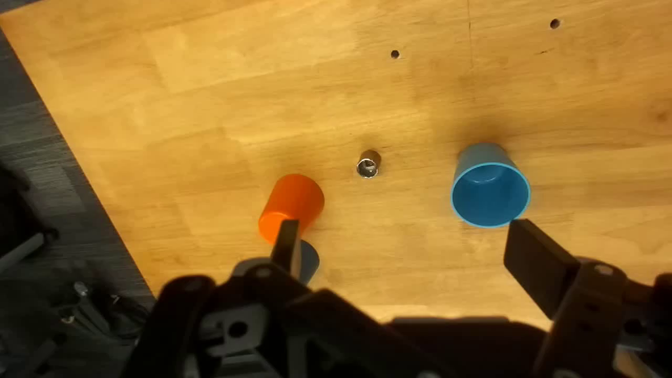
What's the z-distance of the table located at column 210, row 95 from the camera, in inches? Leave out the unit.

20.1

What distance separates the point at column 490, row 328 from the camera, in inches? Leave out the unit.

3.7

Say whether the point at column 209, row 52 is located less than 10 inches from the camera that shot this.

no

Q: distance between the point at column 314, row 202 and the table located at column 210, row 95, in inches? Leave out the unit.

7.8

